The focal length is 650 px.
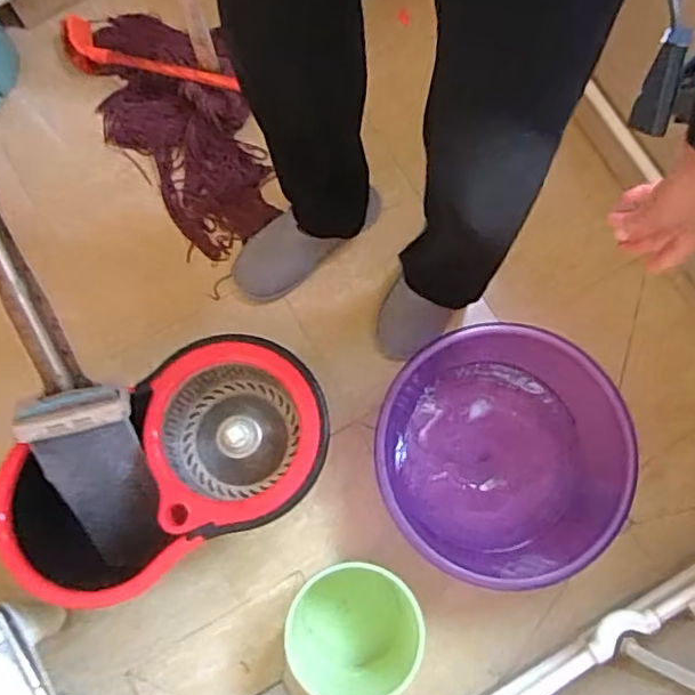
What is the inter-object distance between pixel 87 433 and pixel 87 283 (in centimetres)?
40.0

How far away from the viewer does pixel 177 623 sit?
3.225 ft

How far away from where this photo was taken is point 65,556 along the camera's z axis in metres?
0.905

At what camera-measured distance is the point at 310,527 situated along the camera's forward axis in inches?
40.21

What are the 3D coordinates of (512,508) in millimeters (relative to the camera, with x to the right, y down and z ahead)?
(253, 246, 995)

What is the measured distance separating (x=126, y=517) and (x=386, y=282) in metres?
0.544

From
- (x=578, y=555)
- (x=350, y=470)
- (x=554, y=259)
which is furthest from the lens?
(x=554, y=259)

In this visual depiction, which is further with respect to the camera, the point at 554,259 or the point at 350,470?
the point at 554,259

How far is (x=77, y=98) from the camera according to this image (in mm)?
1167

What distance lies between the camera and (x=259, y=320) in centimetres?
109.8

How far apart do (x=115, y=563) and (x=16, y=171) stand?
0.695 metres

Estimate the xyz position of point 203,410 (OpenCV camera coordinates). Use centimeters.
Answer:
(-20.8, 9.1, 94.2)

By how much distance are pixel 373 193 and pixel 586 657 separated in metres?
0.756

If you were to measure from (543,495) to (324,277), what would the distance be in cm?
49.8

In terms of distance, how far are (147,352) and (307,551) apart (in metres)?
0.415

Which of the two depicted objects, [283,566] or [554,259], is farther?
[554,259]

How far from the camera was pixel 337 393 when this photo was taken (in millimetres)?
1082

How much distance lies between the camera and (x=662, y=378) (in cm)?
113.1

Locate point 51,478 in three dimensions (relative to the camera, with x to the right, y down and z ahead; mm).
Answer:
(-372, 165, 819)

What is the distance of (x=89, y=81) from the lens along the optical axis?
116.4 centimetres

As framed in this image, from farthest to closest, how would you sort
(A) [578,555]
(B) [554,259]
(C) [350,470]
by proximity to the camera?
1. (B) [554,259]
2. (C) [350,470]
3. (A) [578,555]

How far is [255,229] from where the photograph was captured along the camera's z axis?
112.6 centimetres

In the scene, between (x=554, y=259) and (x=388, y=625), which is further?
(x=554, y=259)
